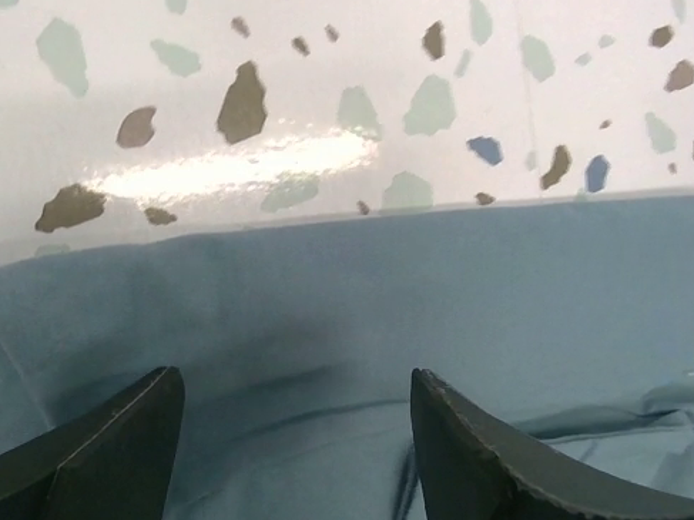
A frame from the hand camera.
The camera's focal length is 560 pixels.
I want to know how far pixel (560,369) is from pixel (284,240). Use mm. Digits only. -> 122
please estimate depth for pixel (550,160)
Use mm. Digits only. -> 222
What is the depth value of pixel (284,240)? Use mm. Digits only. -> 173
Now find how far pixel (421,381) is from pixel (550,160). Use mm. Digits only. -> 125
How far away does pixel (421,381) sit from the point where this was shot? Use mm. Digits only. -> 136
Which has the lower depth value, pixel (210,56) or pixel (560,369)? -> pixel (210,56)
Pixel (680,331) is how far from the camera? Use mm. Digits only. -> 246
